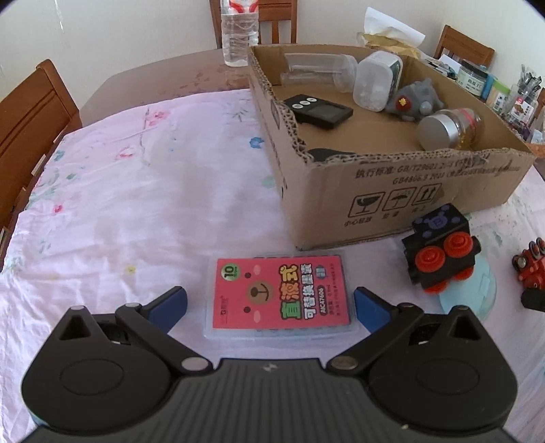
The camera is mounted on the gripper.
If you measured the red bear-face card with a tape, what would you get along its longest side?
Roughly 7.8 cm
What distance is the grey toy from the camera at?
Roughly 21.0 cm
